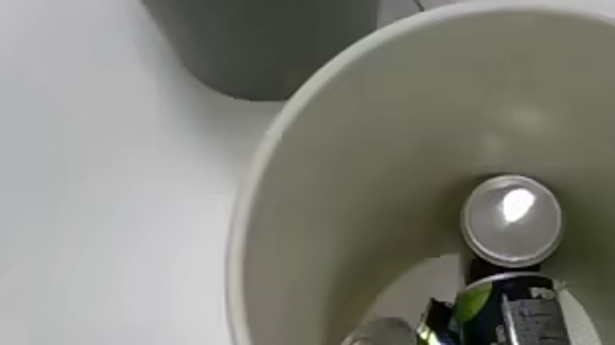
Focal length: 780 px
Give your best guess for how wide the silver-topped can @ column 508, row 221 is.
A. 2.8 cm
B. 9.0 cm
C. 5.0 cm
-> C
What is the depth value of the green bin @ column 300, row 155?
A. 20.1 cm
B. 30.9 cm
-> B
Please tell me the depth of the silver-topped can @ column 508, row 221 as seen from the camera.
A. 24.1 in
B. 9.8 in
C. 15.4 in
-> C
